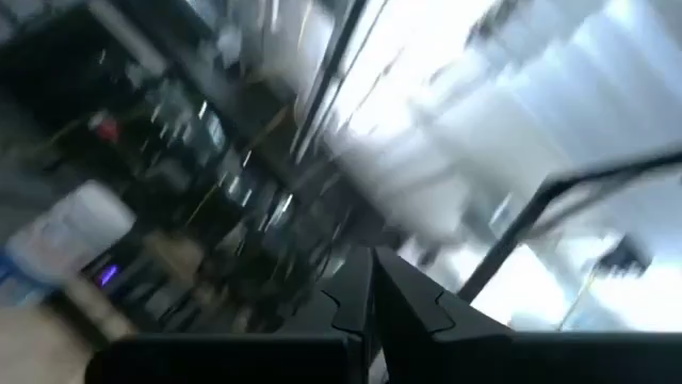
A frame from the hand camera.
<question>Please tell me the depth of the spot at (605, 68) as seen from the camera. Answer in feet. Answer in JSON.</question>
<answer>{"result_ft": 6.3}</answer>
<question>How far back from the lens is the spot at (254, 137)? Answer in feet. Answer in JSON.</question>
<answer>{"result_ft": 15.7}</answer>
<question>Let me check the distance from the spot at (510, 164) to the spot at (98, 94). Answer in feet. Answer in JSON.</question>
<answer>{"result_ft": 15.8}</answer>
